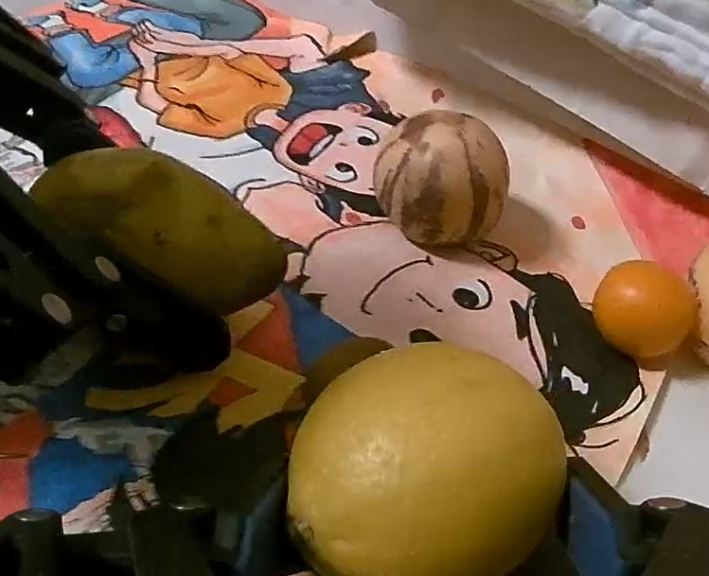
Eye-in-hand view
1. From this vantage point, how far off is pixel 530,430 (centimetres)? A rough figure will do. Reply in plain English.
Close to 12 centimeters.
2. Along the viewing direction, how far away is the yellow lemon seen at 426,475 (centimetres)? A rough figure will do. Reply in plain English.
It's 11 centimeters away.
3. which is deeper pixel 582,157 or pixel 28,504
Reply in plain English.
pixel 582,157
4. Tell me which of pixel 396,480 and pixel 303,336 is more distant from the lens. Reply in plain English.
It's pixel 303,336.
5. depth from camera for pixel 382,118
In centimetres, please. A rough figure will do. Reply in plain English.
Approximately 32 centimeters.
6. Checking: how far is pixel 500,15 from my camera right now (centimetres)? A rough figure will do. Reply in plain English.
Maybe 28 centimeters.
